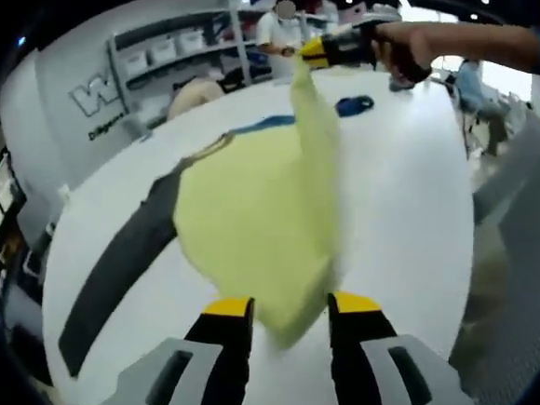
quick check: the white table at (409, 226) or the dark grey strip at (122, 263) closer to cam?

Should be the white table.

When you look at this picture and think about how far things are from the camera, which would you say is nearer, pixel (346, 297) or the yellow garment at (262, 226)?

Pixel (346, 297) is closer to the camera.

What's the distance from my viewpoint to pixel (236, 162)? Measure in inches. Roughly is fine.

13 in from the camera.

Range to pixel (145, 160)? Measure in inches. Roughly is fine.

20 in or so.

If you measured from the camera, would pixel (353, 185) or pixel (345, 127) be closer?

Looks like pixel (353, 185).

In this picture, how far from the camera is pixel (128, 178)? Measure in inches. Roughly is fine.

Maybe 17 in.

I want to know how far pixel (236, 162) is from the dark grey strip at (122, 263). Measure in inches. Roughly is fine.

Just about 10 in.

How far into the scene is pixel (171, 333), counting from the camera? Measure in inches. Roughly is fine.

6 in, roughly.

